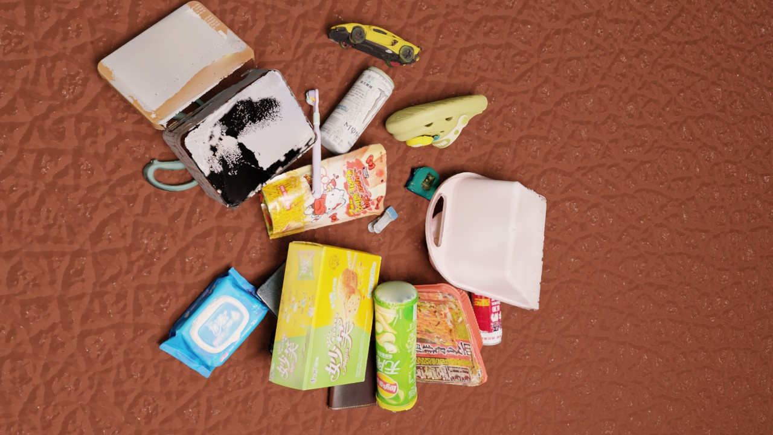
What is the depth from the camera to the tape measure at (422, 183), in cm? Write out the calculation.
Edges: (411, 172), (438, 186)
Physical span across the line of sight ≈ 5.4 cm
Span in the image = √((438 − 411)² + (186 − 172)²) = 30 px
Focal length ≈ 550 px
Distance = focal length × physical span ÷ span in the image = 550 × 5.4 ÷ 30 = 99.0 cm
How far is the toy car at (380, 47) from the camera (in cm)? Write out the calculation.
Edges: (333, 26), (419, 60)
Physical span across the line of sight ≈ 14.9 cm
Span in the image = √((419 − 333)² + (60 − 26)²) = 92 px
Distance = focal length × physical span ÷ span in the image = 550 × 14.9 ÷ 92 = 89.1 cm
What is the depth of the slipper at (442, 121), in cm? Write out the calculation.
Edges: (385, 127), (487, 105)
Physical span across the line of sight ≈ 17.8 cm
Span in the image = √((487 − 385)² + (127 − 105)²) = 104 px
Distance = focal length × physical span ÷ span in the image = 550 × 17.8 ÷ 104 = 94.1 cm
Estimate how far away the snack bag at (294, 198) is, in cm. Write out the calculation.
Edges: (260, 205), (387, 176)
Physical span across the line of sight ≈ 20.6 cm
Span in the image = √((387 − 260)² + (205 − 176)²) = 130 px
Distance = focal length × physical span ÷ span in the image = 550 × 20.6 ÷ 130 = 87.2 cm
